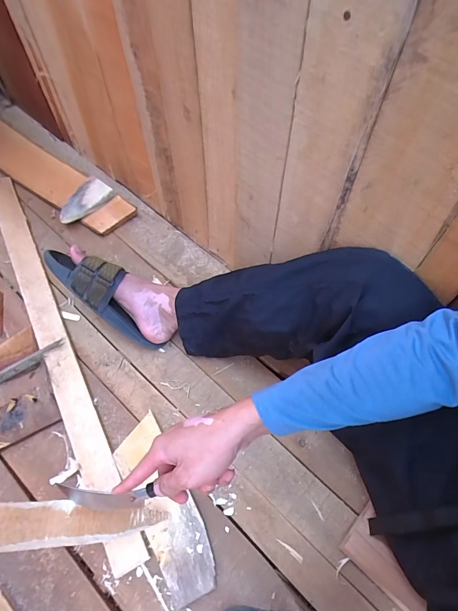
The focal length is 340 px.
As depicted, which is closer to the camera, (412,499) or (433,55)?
(433,55)

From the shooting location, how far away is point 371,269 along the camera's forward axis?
1.371 ft

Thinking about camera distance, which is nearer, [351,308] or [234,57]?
[351,308]

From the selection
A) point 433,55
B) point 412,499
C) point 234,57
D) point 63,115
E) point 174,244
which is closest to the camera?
point 433,55

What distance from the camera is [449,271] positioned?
39.4 centimetres

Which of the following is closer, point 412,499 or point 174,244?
point 412,499

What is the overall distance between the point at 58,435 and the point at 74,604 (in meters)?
0.254

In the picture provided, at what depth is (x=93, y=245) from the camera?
88.1 centimetres

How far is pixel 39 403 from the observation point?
0.621 meters

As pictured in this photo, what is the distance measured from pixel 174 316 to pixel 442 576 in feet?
1.808

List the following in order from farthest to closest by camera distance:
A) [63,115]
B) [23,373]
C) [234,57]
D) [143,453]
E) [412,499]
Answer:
[63,115]
[23,373]
[143,453]
[234,57]
[412,499]

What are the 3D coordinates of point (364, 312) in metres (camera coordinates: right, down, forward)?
(0.167, 0.012, 0.403)

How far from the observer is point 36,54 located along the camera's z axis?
3.033ft

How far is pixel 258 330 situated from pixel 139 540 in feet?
1.218

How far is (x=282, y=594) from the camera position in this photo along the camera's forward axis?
461 mm

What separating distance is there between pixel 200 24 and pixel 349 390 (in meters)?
0.509

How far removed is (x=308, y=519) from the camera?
51.8cm

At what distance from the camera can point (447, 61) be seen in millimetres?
293

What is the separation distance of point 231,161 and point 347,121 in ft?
0.789

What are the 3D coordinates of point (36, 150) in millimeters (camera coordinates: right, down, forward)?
(-539, -425, 1071)

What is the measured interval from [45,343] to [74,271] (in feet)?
0.527

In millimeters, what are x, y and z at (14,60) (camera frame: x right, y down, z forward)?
(-571, -644, 1049)

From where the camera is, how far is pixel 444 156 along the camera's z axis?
12.99 inches
